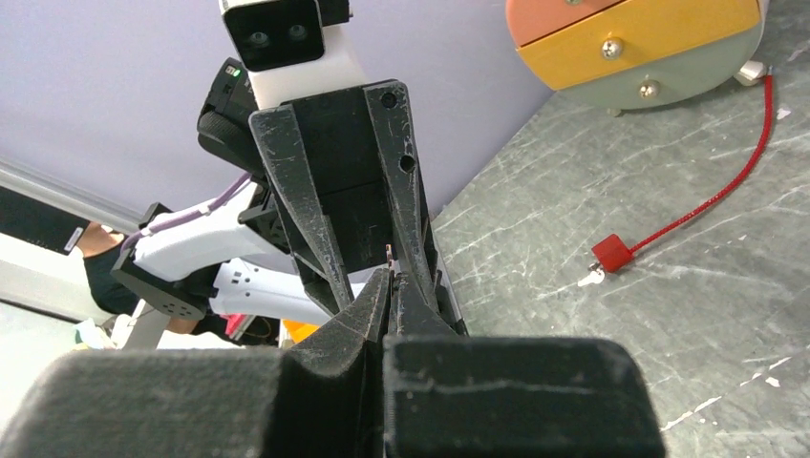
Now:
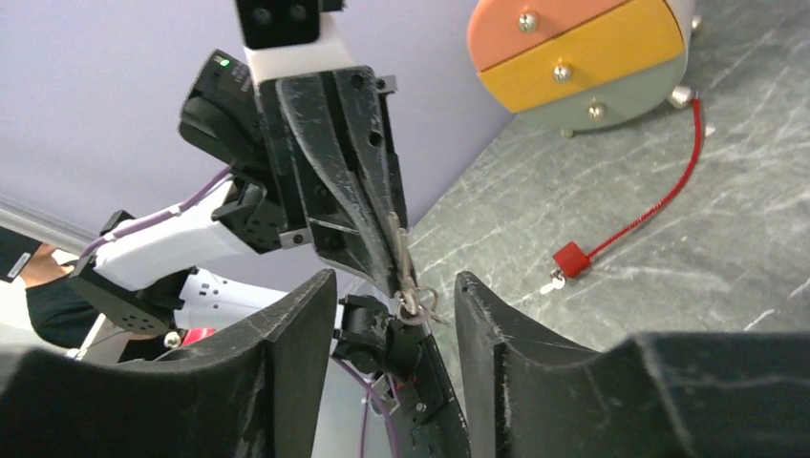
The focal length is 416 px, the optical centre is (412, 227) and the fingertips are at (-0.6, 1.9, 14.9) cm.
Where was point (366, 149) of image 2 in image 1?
[397, 175]
